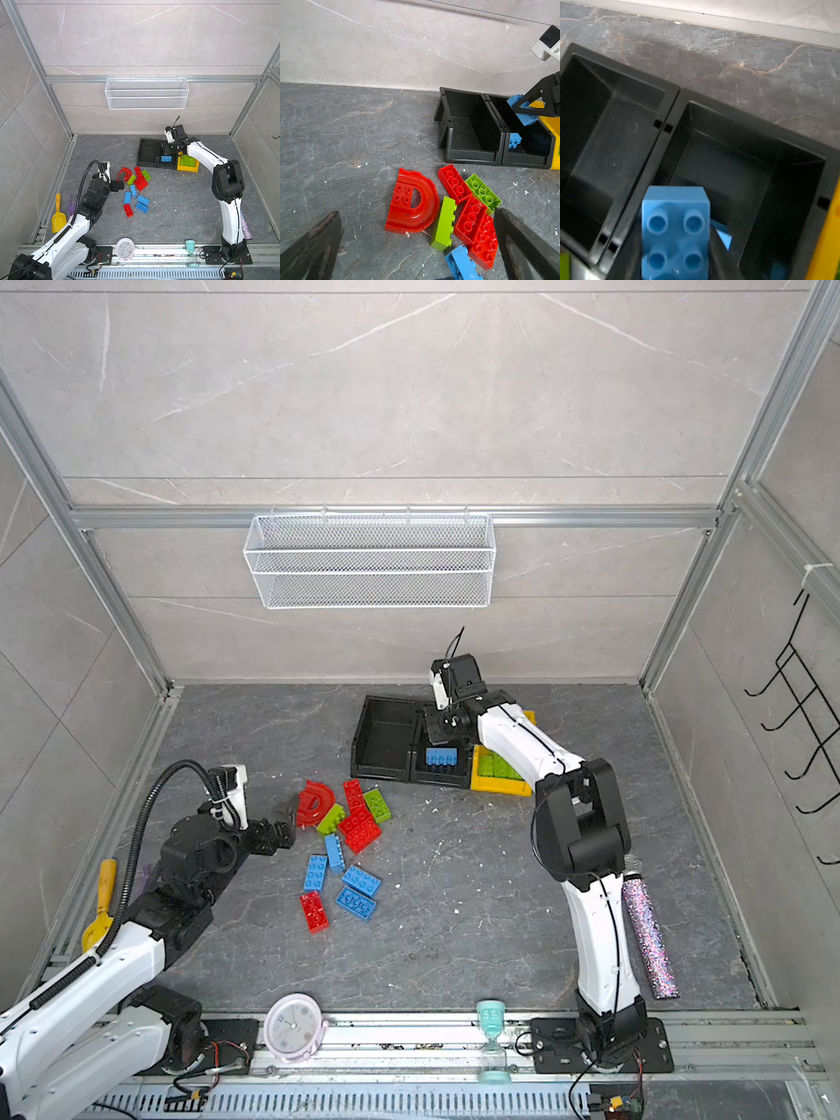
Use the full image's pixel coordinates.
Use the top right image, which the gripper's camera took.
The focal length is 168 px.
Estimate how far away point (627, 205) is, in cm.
12.3
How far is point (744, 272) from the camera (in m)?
0.15
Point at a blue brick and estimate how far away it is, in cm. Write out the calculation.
Pixel: (675, 233)
Edges: (642, 236), (709, 236)
Apparent size = 709 - 642 = 67 px
Actual size ≈ 3.1 cm
Distance = focal length × actual size / apparent size = 168 × 3.1 / 67 = 7.8 cm
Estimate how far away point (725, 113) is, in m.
0.12
